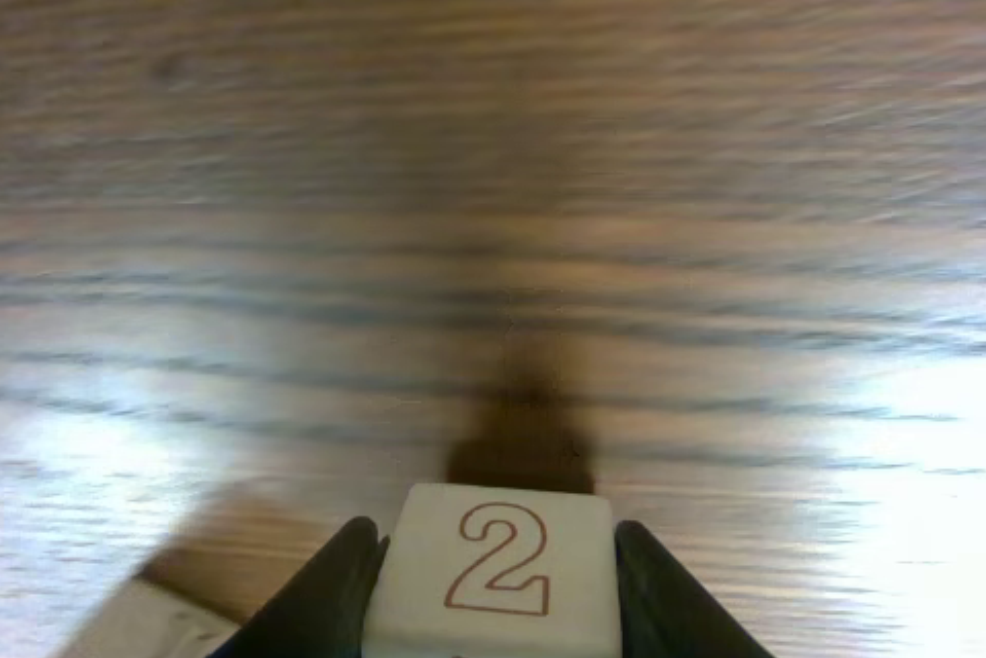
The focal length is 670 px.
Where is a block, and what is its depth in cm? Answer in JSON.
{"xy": [494, 605], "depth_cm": 7.5}
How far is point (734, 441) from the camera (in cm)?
9.8
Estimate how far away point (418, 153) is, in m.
0.090
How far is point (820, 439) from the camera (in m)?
0.096
